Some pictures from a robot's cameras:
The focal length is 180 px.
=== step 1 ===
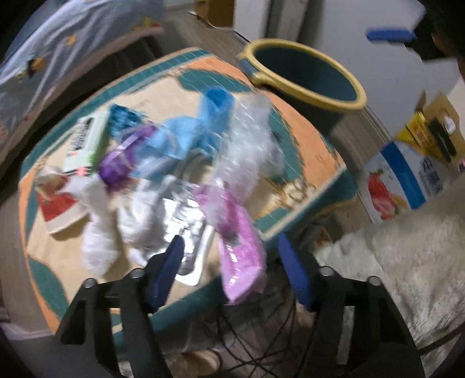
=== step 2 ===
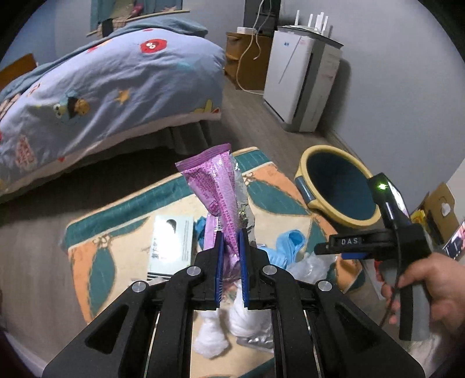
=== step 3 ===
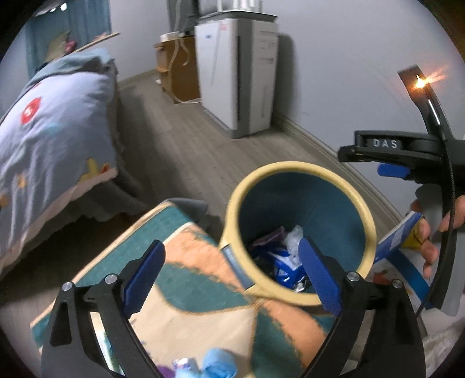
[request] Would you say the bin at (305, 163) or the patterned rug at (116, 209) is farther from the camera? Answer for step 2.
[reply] the bin
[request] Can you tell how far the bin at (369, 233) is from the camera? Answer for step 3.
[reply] ~233 millimeters
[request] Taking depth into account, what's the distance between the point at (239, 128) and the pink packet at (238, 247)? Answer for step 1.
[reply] ~112 millimeters
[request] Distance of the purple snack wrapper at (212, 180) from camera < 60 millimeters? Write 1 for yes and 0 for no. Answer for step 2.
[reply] 0
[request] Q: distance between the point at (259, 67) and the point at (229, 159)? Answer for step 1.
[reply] ~190 millimeters
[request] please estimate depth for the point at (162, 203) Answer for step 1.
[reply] ~160 millimeters
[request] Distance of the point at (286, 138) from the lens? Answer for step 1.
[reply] ~215 millimeters
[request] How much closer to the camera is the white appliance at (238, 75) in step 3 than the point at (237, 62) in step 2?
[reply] 542 millimeters
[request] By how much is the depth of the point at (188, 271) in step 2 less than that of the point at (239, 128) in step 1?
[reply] 91 millimeters
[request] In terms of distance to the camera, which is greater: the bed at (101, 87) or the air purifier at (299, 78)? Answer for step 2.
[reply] the air purifier
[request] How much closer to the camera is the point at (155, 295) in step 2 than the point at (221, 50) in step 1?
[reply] 669 millimeters
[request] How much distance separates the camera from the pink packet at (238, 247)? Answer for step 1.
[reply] ~147 millimeters
